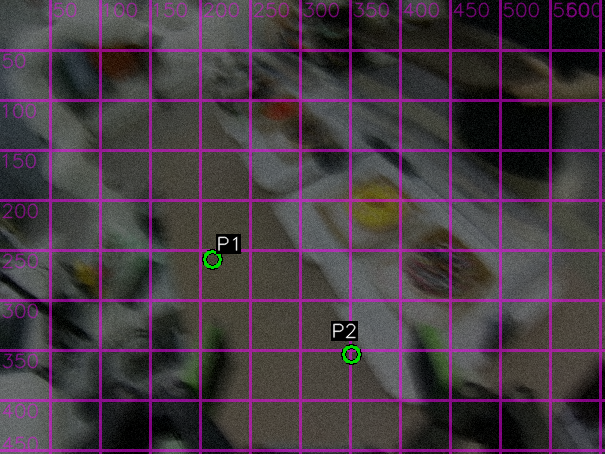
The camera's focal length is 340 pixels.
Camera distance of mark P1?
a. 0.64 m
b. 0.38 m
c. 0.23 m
a. 0.64 m
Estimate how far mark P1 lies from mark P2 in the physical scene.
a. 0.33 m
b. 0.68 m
a. 0.33 m
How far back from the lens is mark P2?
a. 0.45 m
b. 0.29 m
a. 0.45 m
